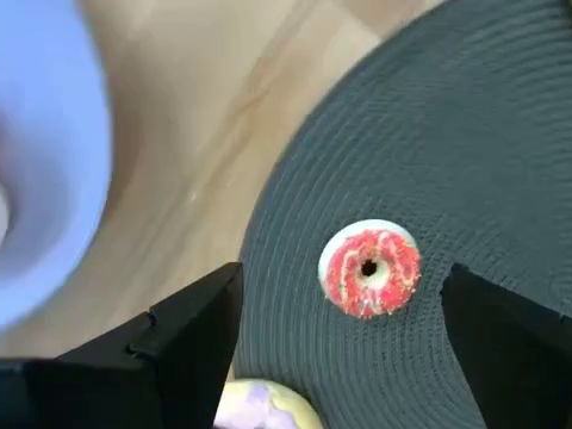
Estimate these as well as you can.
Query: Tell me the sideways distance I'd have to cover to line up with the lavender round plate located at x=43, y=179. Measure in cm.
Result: Left: 12.6cm.
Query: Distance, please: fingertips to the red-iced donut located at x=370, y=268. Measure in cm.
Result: Around 7.5cm.
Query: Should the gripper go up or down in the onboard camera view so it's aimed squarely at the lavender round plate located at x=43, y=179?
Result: Up.
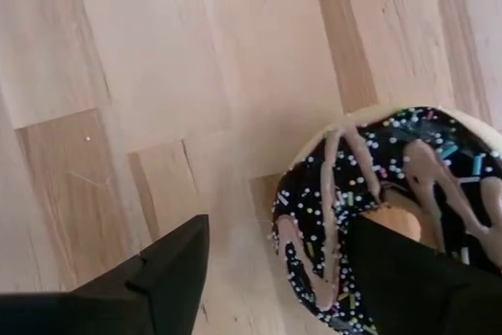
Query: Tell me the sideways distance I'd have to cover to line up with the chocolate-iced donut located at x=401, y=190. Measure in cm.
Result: Right: 3.2cm.
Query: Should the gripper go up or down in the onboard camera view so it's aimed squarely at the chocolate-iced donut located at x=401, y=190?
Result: Up.
